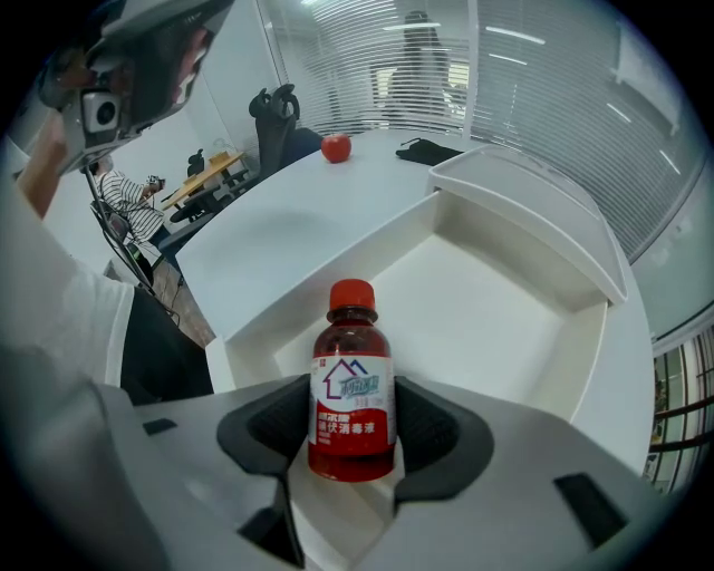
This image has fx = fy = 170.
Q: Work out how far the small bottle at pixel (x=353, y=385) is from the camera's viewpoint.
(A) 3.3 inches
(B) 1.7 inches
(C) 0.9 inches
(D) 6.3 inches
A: (A)
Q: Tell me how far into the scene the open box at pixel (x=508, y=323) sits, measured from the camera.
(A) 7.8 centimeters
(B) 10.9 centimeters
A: (B)
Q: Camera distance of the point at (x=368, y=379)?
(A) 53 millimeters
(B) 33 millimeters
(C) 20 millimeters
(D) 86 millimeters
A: (D)
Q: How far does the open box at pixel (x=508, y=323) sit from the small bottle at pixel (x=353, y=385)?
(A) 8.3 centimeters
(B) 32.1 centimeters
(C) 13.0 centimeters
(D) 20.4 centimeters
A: (C)
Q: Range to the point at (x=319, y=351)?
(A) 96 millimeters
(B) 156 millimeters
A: (A)
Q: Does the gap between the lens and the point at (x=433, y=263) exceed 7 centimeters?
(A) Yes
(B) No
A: (A)
